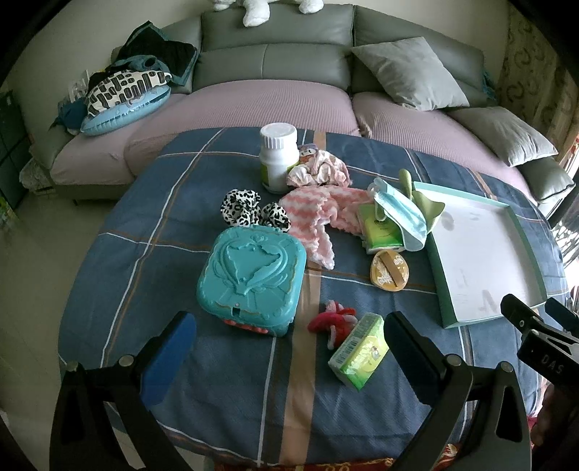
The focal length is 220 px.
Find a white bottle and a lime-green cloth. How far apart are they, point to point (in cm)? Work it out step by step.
White bottle: at (277, 159), depth ≈ 28.7 cm
Lime-green cloth: at (427, 208), depth ≈ 27.6 cm
Offset across the image ≈ 22.7 cm
Depth offset = 28.7 − 27.6 = 1.1 cm
Distance = √(offset across the image² + depth offset²) = √(22.7² + 1.1²) = 22.7 cm
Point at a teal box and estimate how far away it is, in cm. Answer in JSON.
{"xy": [251, 279], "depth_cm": 16.6}
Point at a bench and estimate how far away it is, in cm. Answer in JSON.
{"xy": [224, 391], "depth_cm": 18.2}
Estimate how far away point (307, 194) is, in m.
0.29
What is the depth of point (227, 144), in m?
0.42
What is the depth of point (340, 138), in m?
0.43
